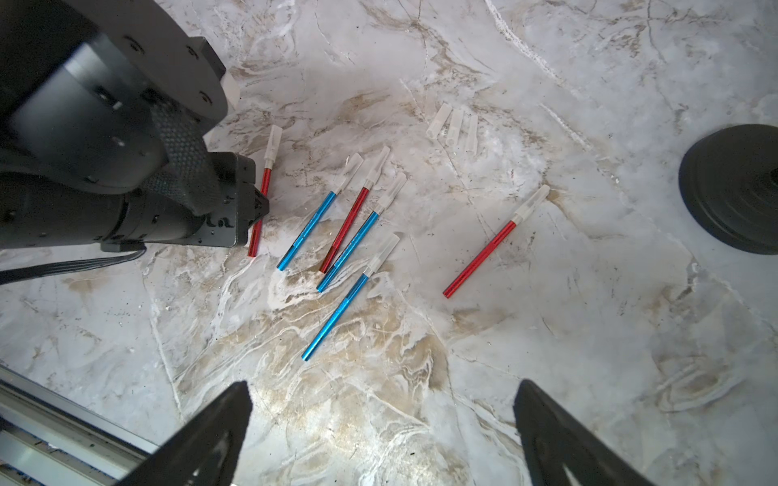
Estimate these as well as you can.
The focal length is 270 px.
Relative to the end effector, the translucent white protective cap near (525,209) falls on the right.
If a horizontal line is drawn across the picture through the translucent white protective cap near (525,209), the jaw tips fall below it.
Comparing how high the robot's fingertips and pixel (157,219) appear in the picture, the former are lower.
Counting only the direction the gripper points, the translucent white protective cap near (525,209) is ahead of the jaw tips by 0.187 meters.
